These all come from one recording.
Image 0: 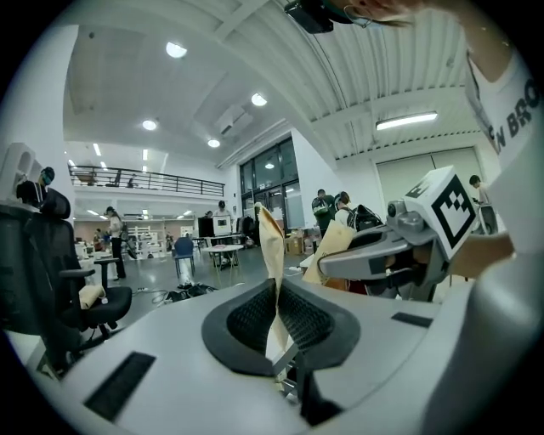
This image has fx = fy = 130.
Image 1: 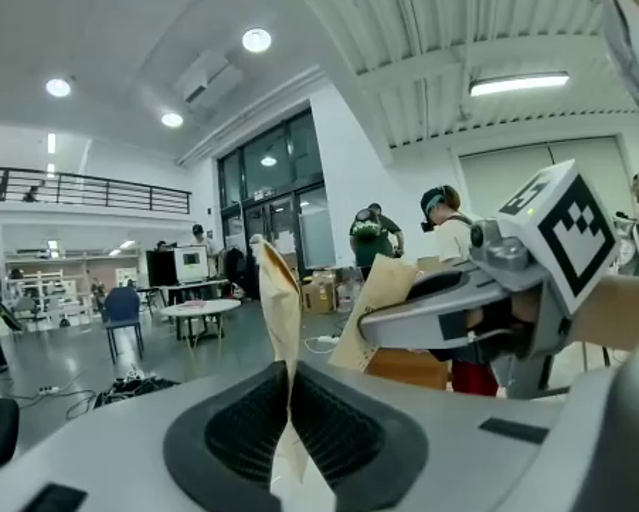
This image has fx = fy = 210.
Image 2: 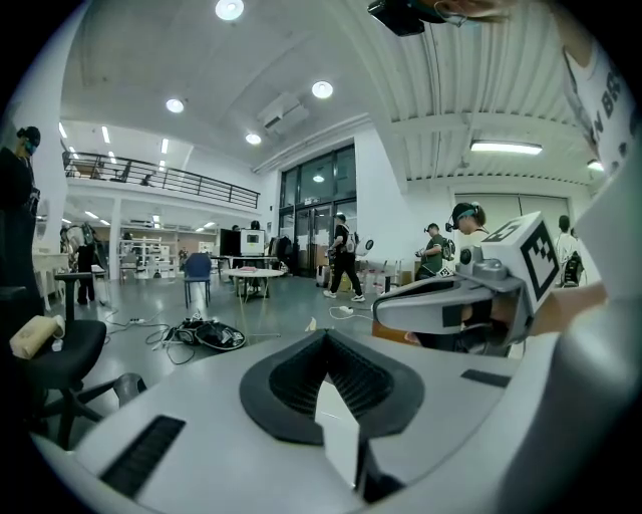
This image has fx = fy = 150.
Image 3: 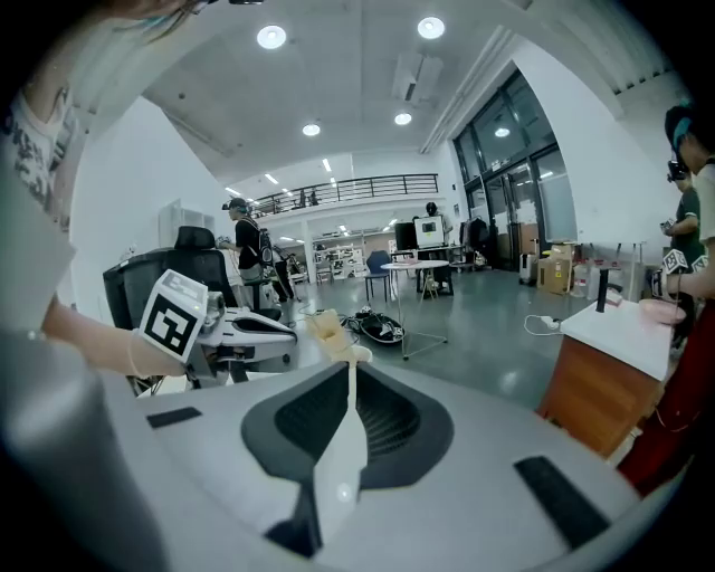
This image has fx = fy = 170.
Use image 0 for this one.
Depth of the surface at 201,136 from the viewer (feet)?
16.7 ft
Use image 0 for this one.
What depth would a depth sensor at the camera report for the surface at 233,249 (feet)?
4.6 ft
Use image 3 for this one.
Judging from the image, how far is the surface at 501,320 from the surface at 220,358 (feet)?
6.9 ft
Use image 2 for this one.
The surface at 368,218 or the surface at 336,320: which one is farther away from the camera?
The surface at 368,218
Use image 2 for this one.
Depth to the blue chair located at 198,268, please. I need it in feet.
6.8 ft
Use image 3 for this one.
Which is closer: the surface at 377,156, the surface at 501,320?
The surface at 501,320
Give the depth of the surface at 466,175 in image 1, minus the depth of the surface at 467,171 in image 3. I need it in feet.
-3.3 ft
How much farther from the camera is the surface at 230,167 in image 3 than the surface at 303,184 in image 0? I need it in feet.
3.1 ft
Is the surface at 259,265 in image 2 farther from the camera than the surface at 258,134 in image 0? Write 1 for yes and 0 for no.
0
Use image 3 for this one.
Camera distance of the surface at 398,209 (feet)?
19.1 ft
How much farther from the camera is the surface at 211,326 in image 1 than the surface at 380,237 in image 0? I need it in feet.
9.0 ft
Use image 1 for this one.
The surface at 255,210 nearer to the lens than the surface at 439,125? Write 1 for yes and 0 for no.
0
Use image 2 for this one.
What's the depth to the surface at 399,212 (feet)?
10.8 ft
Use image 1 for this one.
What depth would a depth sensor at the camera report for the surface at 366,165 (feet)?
12.3 ft
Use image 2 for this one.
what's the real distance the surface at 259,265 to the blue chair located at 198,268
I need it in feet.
3.5 ft
